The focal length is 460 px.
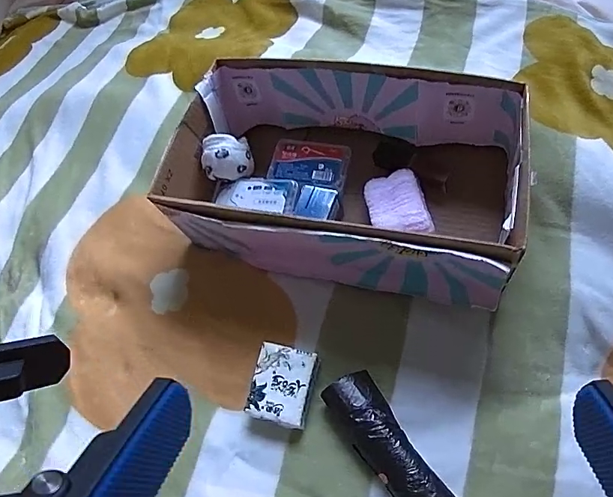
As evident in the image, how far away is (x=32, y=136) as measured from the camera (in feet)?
1.93

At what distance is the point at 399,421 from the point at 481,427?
0.213 ft

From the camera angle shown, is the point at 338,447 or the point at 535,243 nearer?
the point at 338,447

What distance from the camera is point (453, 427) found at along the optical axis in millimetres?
326

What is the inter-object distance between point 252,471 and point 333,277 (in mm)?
181

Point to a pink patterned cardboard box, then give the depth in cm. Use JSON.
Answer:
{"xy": [348, 260], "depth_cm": 36.8}

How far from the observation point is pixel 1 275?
1.554 feet

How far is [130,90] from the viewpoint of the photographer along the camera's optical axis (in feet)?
1.92

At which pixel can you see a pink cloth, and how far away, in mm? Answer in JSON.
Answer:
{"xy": [397, 201], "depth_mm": 404}

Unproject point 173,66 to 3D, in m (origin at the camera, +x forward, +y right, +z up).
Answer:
(0.594, -0.194, 0.252)

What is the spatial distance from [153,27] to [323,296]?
592 mm

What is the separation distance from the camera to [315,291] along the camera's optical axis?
411 mm

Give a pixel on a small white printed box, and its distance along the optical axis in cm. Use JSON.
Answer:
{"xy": [282, 385], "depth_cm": 35.0}

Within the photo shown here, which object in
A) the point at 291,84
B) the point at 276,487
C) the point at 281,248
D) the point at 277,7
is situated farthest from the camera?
the point at 277,7

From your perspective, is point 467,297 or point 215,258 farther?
point 215,258

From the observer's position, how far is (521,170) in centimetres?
32.5

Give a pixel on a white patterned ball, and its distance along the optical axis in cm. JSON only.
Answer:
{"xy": [226, 156], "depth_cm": 43.4}

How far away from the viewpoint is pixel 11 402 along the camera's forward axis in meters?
0.39

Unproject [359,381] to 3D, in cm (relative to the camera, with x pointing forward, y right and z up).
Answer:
(34.4, 3.9, -10.3)

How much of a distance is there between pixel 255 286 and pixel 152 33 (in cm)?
52.2

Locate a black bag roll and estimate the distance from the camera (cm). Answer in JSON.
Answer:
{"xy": [395, 454], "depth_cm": 30.4}

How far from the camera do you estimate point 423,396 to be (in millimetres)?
344
